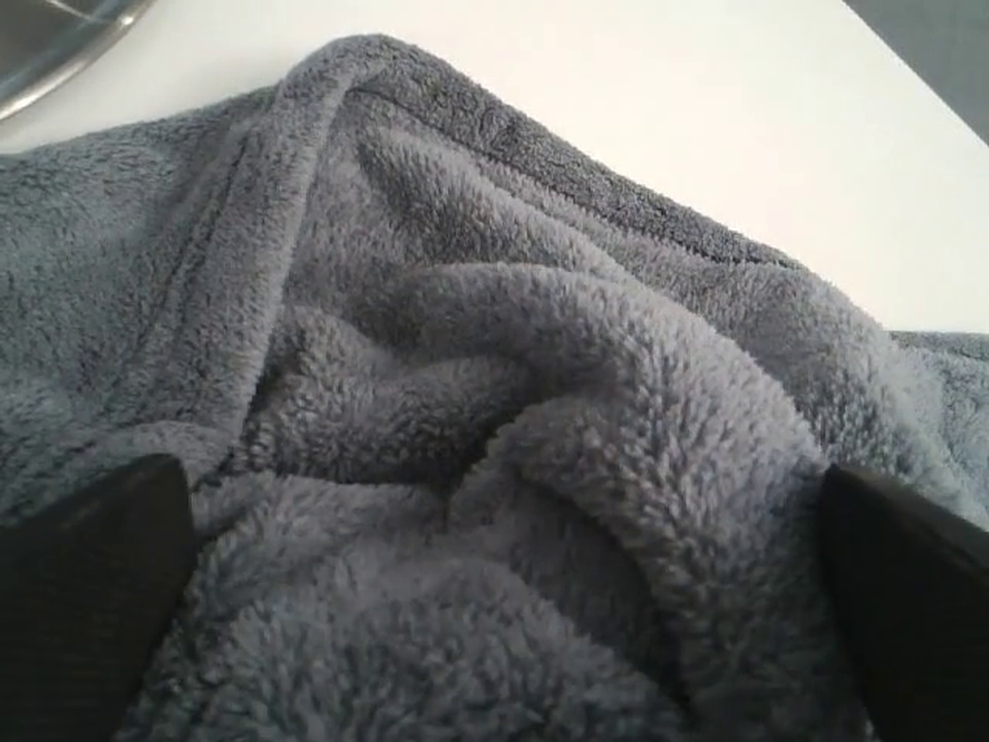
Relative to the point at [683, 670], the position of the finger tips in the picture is higher.
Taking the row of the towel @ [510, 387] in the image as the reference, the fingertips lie below it.
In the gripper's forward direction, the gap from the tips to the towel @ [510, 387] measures 1.6 inches.
